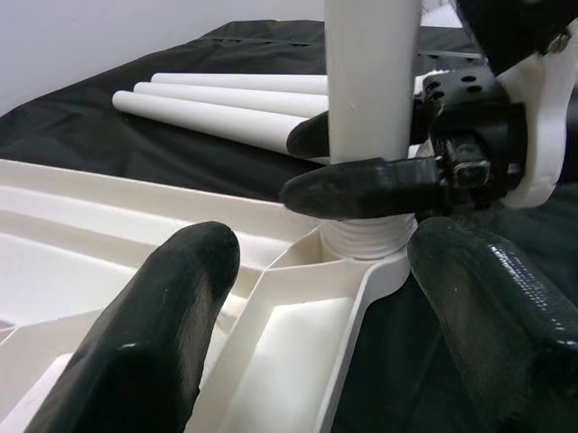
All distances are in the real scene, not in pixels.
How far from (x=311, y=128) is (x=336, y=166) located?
6.7 centimetres

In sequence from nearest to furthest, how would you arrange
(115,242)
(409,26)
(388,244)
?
1. (409,26)
2. (388,244)
3. (115,242)

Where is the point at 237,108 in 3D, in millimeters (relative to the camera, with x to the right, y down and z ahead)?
(-57, -101, 356)

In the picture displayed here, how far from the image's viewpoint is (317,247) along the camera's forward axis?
7.96 inches

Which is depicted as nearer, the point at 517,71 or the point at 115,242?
the point at 517,71

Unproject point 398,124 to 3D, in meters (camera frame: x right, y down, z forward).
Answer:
(0.040, -0.035, 0.144)

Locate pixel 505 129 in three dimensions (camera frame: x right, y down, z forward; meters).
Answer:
(0.078, -0.031, 0.138)

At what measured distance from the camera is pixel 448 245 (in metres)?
0.082

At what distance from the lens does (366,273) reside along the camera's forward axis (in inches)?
6.85

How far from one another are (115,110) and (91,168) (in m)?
0.150

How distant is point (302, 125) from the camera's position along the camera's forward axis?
218 mm

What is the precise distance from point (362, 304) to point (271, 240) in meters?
0.076

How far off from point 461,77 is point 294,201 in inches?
3.62

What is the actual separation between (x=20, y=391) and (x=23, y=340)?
0.081 feet

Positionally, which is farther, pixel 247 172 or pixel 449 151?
pixel 247 172

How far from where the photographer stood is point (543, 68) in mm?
119

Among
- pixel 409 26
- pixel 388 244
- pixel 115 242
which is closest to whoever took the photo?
pixel 409 26

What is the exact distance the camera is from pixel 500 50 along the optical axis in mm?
115

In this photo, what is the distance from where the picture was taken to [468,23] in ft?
0.374

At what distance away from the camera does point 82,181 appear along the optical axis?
29.4 centimetres

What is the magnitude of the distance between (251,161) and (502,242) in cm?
27.7

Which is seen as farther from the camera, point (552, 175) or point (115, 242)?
point (115, 242)

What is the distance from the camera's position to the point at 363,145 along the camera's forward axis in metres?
0.148
